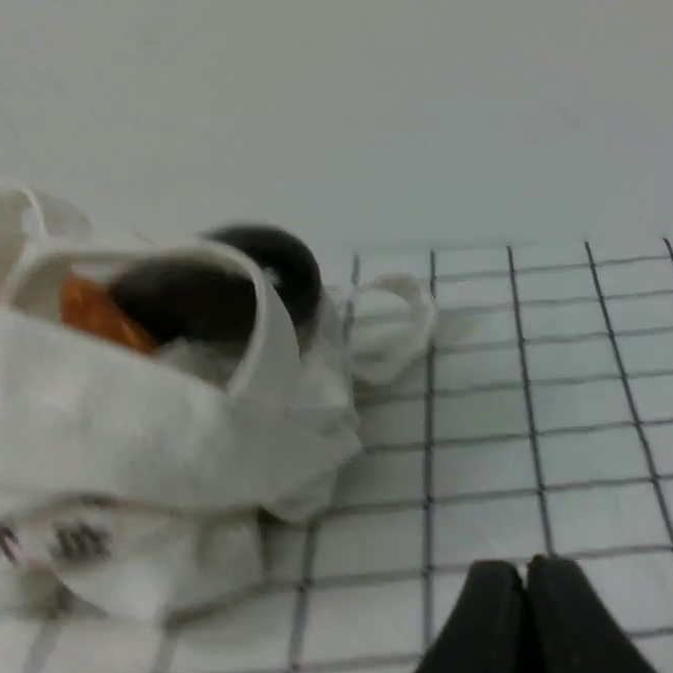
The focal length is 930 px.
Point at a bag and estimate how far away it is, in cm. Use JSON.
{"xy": [96, 464], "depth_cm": 29.1}
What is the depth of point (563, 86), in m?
0.517
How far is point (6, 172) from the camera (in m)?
0.530
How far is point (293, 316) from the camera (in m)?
0.352
